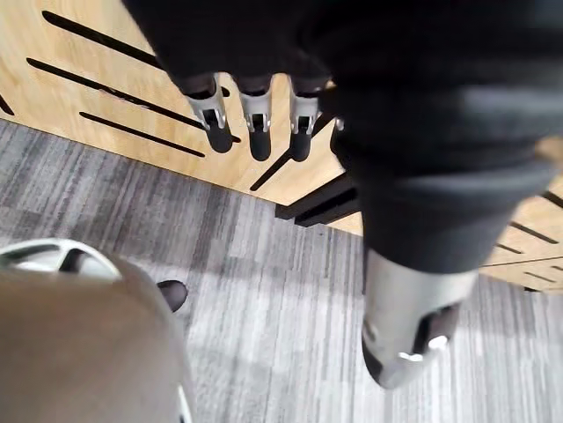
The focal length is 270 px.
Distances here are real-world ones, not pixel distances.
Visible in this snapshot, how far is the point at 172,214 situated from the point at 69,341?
547 mm

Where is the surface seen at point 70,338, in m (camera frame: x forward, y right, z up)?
(0.114, -0.094, -0.052)

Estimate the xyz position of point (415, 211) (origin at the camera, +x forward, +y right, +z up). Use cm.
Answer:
(6.4, 3.1, 0.2)

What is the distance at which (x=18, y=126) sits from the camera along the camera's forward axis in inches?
21.35

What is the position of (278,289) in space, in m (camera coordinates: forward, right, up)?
(0.695, -0.027, -0.184)

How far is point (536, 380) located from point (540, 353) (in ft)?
0.335

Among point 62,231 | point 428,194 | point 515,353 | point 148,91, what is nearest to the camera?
point 428,194

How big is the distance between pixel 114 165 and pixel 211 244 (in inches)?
10.89

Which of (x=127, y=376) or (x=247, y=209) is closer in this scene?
(x=127, y=376)

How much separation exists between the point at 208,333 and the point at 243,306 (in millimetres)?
97

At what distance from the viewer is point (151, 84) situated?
1.055 feet

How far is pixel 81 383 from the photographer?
0.348 ft

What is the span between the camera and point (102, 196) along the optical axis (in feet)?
1.889

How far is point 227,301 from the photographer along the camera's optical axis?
0.635 metres

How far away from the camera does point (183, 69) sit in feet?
0.282

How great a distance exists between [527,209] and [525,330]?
856mm

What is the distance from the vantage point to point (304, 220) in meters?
0.714

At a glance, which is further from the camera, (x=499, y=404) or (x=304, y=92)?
(x=499, y=404)

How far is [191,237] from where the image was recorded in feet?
2.074

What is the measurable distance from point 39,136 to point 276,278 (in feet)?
1.999

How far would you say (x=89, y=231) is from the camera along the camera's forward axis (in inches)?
21.74

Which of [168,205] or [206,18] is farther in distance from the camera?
[168,205]

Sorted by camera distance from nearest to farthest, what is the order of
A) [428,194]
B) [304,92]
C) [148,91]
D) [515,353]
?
[428,194], [304,92], [148,91], [515,353]
